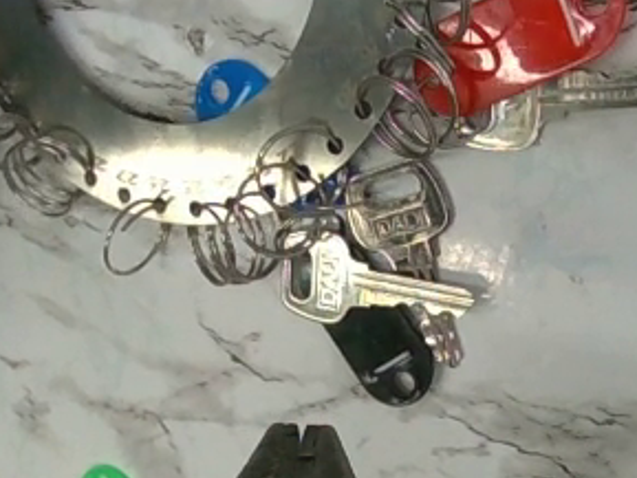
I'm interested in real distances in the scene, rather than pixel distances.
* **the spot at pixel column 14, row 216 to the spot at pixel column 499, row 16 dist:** 6 inches
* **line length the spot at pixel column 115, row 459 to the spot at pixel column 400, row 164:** 6 inches
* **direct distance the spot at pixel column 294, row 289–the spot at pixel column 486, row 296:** 2 inches
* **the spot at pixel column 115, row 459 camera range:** 11 inches
